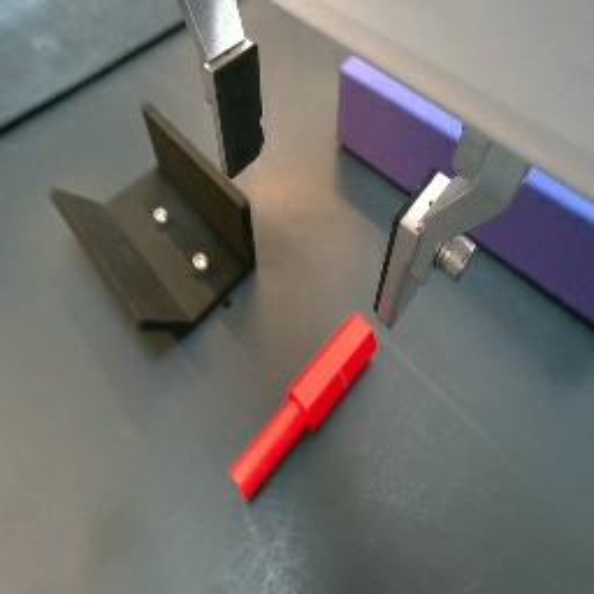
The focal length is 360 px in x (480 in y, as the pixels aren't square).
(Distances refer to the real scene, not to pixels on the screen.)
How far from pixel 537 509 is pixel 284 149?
0.261 m

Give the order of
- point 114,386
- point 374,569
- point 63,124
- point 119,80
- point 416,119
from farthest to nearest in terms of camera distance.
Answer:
point 119,80 → point 63,124 → point 416,119 → point 114,386 → point 374,569

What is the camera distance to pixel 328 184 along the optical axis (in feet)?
0.978

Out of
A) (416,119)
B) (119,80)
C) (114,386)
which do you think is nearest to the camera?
(114,386)

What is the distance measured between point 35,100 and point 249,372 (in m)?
0.311

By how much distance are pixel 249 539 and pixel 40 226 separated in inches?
9.77

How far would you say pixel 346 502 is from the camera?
0.191 meters

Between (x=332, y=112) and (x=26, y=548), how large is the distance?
0.328m

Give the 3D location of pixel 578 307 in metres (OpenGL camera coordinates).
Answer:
(0.184, -0.005, -0.229)

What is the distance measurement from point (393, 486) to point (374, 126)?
0.195 m

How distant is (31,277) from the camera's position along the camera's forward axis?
266 millimetres

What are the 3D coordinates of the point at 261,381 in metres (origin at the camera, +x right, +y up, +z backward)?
(-0.018, -0.039, -0.223)

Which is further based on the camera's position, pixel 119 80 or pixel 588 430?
pixel 119 80

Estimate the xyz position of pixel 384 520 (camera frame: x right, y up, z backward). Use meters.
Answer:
(0.048, -0.087, -0.186)

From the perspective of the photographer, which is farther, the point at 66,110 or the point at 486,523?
the point at 66,110

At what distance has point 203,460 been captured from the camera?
0.203 m

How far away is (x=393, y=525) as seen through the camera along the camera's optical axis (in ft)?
0.607

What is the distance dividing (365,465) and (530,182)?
16.0 centimetres

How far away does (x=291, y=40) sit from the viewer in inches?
15.81

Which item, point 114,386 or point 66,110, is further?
point 66,110

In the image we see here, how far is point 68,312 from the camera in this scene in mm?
251

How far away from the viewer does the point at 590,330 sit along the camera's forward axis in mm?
230

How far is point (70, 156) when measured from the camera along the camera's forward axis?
32.6 cm
